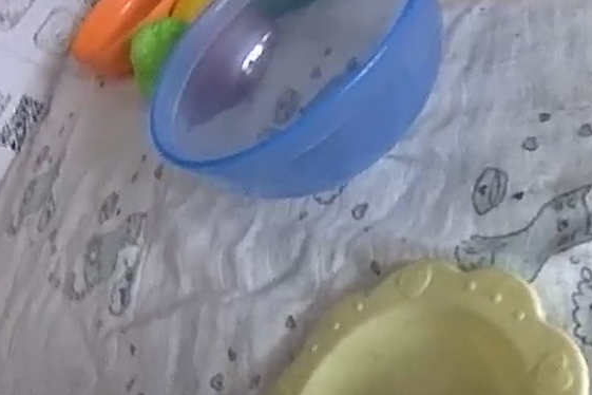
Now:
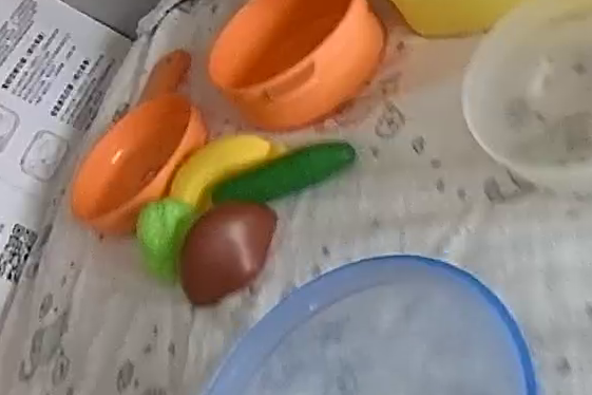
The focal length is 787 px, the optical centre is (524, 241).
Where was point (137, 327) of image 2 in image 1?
[126, 159]
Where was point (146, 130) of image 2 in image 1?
out of view
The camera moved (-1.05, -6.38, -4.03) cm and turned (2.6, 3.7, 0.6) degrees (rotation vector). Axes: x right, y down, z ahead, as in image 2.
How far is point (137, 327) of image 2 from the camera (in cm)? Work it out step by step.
Same point in image 1: (126, 159)
Lens distortion: too large to triangulate
Depth by eye ≈ 35.3 cm
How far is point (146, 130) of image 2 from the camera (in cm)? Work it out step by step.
Same point in image 1: out of view, so can't triangulate
Depth by eye ≈ 42.8 cm
